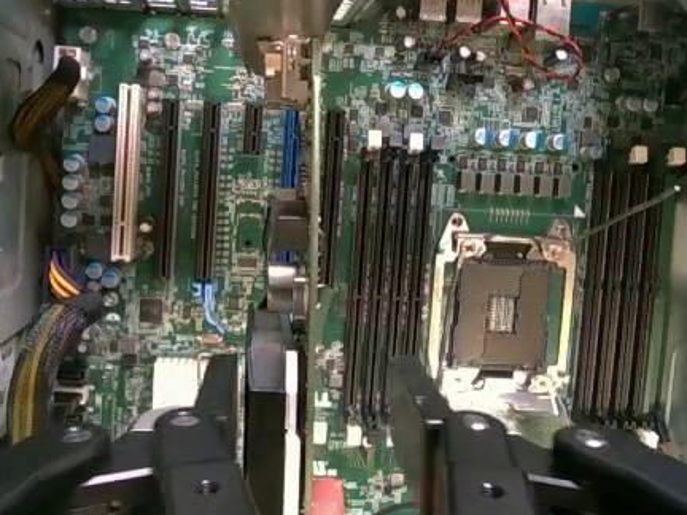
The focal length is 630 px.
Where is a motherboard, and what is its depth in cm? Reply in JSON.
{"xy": [463, 159], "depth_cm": 32.1}
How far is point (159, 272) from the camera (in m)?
0.31
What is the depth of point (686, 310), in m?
0.32
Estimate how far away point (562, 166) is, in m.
0.33
